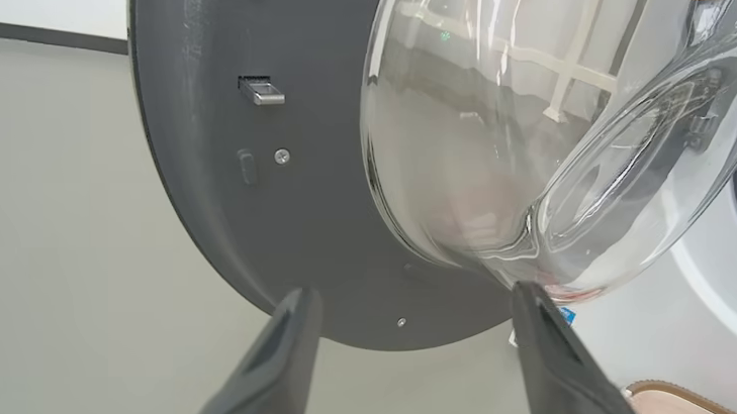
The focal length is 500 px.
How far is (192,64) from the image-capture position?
17.8 cm

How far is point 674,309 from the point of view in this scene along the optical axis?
50.9 centimetres

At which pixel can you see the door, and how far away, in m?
(229,122), 0.193 m

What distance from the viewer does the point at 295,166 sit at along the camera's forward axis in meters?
0.219

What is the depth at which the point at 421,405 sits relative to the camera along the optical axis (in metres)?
0.619

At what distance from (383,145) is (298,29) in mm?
65

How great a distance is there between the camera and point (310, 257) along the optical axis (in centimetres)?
25.4

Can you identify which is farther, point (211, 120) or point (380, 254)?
point (380, 254)

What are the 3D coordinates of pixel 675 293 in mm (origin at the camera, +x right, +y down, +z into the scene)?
(337, 96, 501)

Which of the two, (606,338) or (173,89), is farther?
(606,338)

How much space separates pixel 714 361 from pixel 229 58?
57.6 cm

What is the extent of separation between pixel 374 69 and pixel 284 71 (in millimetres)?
40

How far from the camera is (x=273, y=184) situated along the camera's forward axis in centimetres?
21.8

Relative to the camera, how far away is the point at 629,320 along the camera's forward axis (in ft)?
1.816

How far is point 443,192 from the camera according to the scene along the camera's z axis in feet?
0.755

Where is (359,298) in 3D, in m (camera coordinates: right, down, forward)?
(-0.004, 0.053, 0.288)

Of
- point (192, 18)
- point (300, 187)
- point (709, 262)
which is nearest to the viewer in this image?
point (192, 18)
